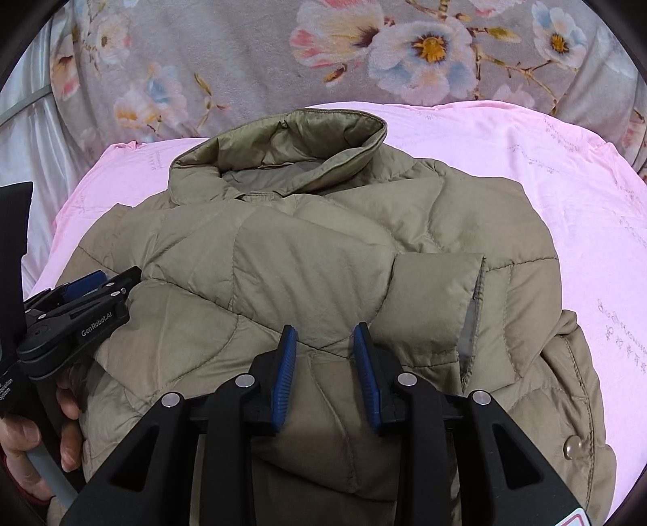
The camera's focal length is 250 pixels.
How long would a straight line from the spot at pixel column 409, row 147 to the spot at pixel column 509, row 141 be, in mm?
201
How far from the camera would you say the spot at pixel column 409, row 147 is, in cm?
27.9
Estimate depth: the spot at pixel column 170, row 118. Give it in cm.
44.7
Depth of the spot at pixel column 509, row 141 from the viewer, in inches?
11.2
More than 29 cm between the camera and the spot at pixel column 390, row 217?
No.
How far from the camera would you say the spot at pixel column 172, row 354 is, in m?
0.099
